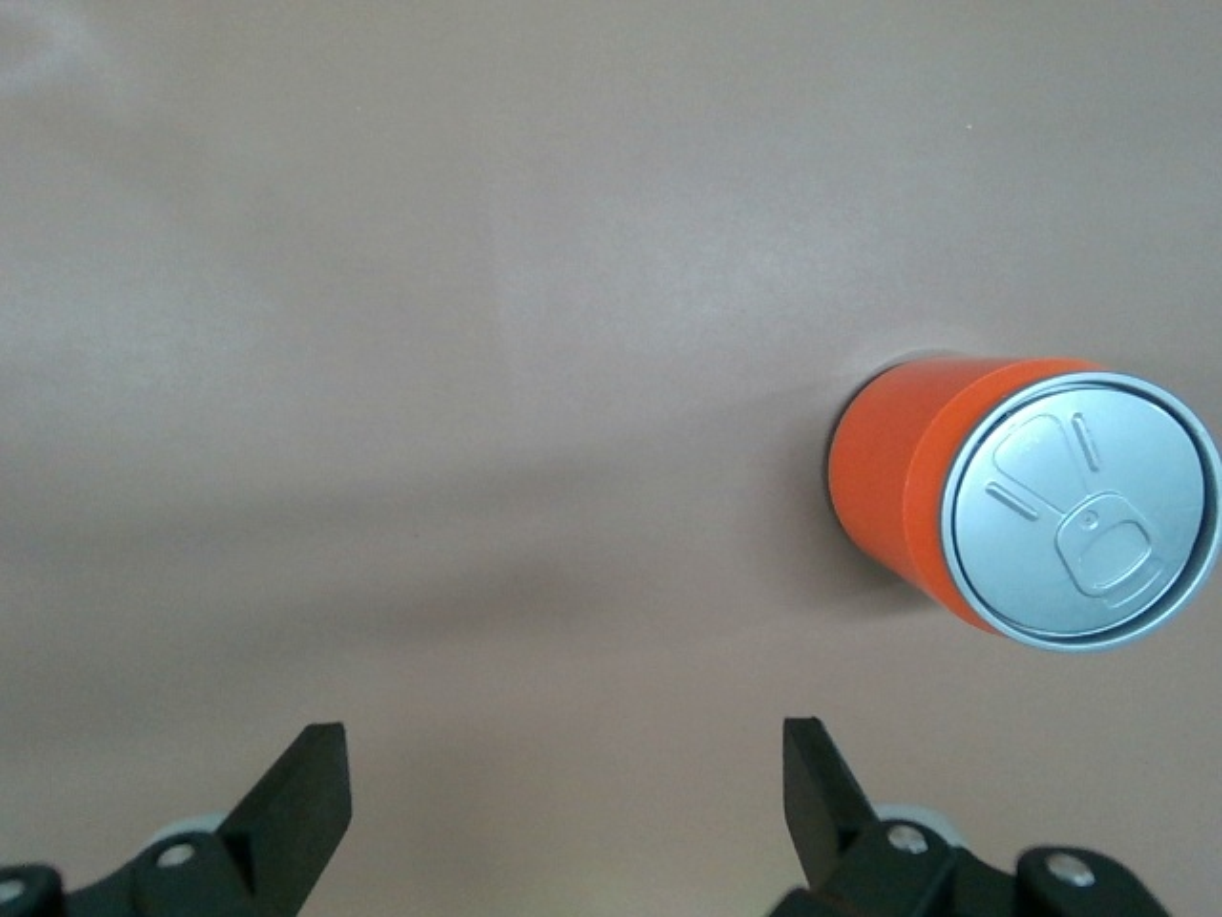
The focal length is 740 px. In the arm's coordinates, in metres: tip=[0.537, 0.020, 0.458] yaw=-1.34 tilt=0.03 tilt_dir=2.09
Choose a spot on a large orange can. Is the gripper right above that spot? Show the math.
Large orange can: at (1037, 491)
Going straight down, the gripper lands at: (611, 464)
Offset right in the image: about 0.249 m
Offset up in the image: about 0.007 m (as if seen from straight overhead; perspective puts the point's pixel below the landing spot)
Image right, in the arm's axes = (cos(yaw), sin(yaw)) = (cos(-1.34), sin(-1.34)) = (0.229, -0.973)
Image up, in the arm's axes = (-sin(yaw), cos(yaw)) = (0.973, 0.229)
Move = offset right * image right + offset up * image up = 0.249 * (0.229, -0.973) + 0.007 * (0.973, 0.229) = (0.064, -0.241) m
Goal = tip + move = (0.537, 0.020) + (0.064, -0.241) = (0.601, -0.221) m
Length of the move = sqrt(0.064^2 + (-0.241)^2) = 0.249 m
Lined up (within 0.02 m)? 0.249 >= 0.02, so no
